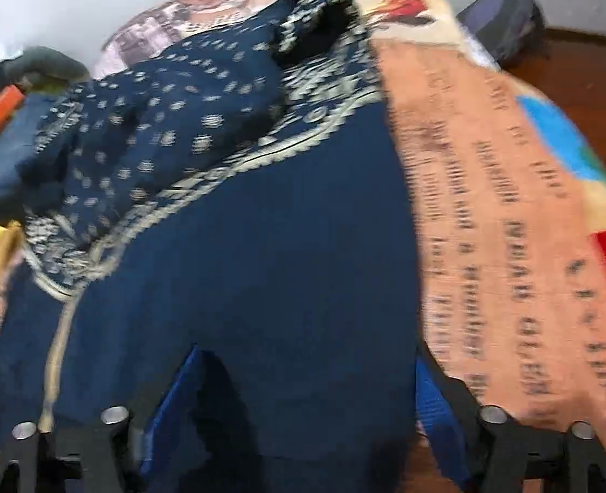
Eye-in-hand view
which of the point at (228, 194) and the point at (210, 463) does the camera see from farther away The point at (228, 194).
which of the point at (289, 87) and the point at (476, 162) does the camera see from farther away The point at (289, 87).
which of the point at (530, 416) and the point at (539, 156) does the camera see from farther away The point at (539, 156).
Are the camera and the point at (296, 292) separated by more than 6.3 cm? Yes.
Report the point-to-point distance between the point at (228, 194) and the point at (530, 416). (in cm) 15.6 cm.
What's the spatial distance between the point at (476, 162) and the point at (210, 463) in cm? 19.3 cm.
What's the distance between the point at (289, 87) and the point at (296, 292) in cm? 15.4 cm.
